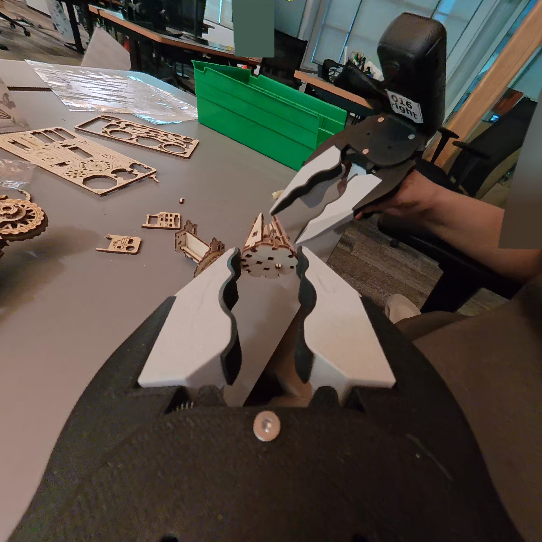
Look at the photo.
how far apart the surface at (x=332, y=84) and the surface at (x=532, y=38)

~155.4 centimeters

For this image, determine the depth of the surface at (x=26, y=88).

~39.6 centimeters

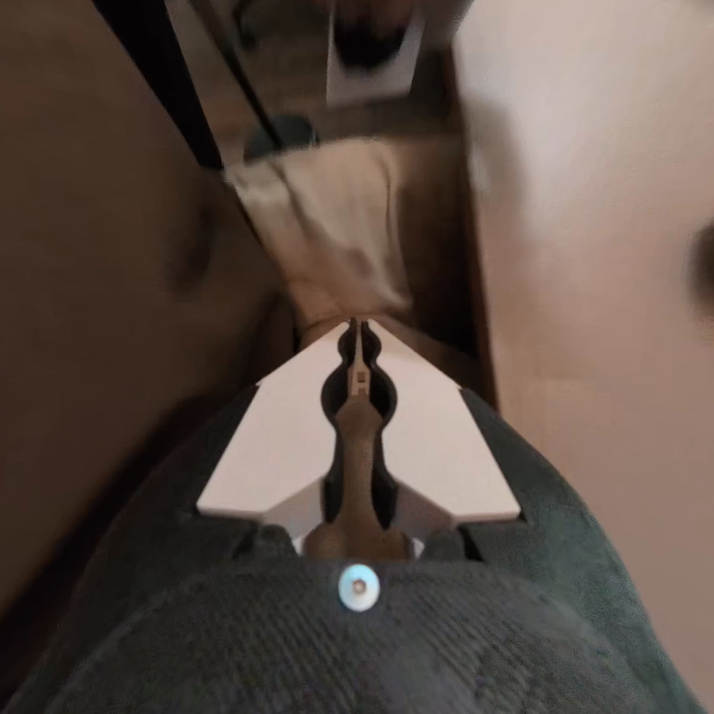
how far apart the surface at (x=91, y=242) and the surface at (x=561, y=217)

~17.6 centimeters

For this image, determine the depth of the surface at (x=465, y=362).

~21.3 centimeters

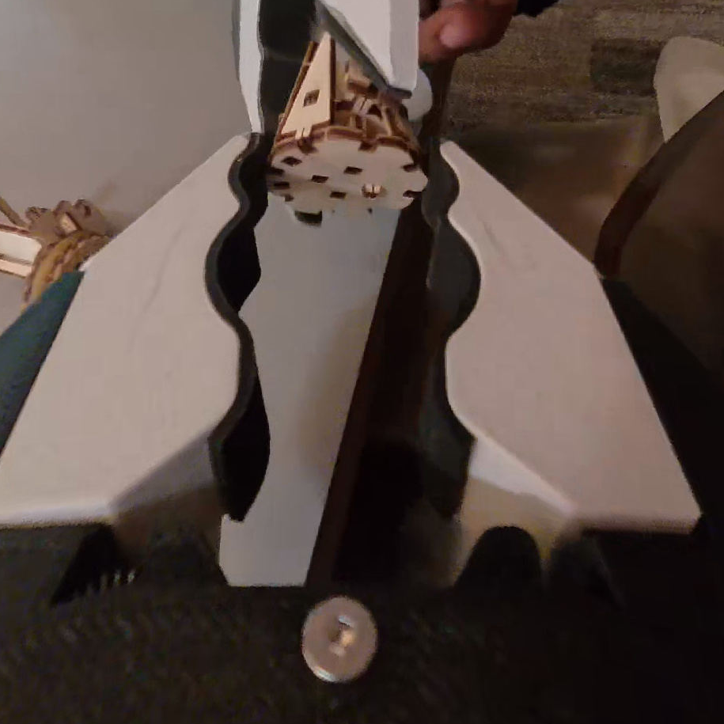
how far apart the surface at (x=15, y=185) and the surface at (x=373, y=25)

~18.3 centimeters

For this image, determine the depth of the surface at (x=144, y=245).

~9.7 centimeters

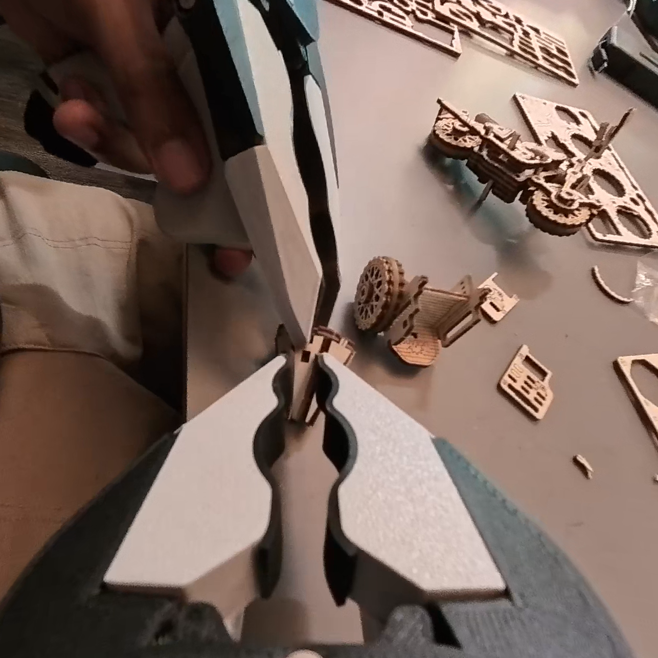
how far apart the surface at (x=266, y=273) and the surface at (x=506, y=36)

~46.1 centimeters

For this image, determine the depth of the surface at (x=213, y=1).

~11.5 centimeters

